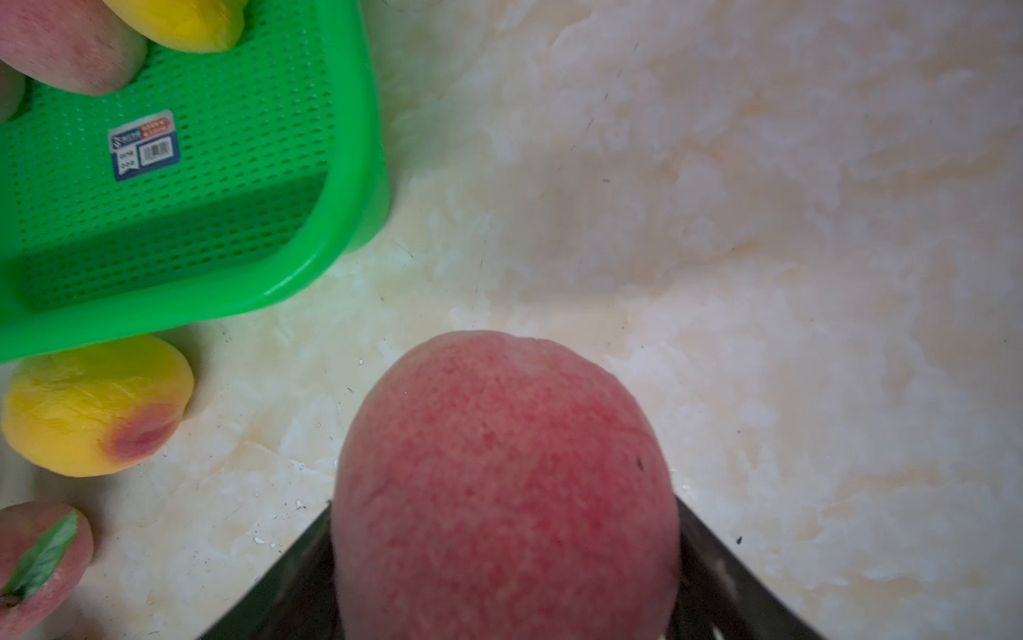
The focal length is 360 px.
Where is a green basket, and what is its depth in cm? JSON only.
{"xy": [362, 139], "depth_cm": 13.4}
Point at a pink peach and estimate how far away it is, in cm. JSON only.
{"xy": [503, 472], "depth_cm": 6.1}
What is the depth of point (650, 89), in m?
0.201
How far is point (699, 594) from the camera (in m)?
0.075
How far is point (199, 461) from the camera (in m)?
0.249
